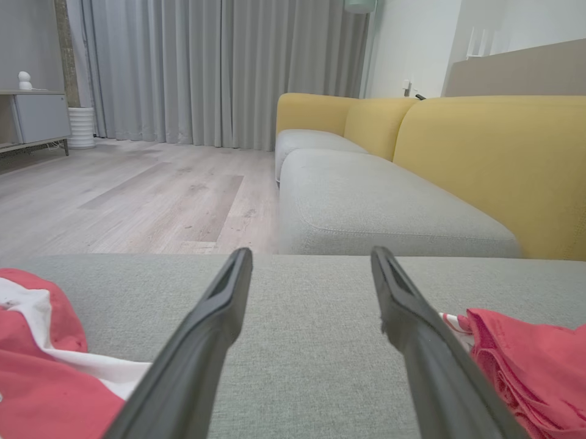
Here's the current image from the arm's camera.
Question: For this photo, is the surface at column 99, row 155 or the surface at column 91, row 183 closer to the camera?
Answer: In this photo, of the surface at column 99, row 155 and the surface at column 91, row 183, the one closer to the camera is the surface at column 91, row 183.

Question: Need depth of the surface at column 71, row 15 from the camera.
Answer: The distance between the lens and the surface at column 71, row 15 is 2.92 m.

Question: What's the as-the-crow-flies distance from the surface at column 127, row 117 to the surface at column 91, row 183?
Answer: Taking depth into account, the surface at column 127, row 117 and the surface at column 91, row 183 are 1.86 m apart.

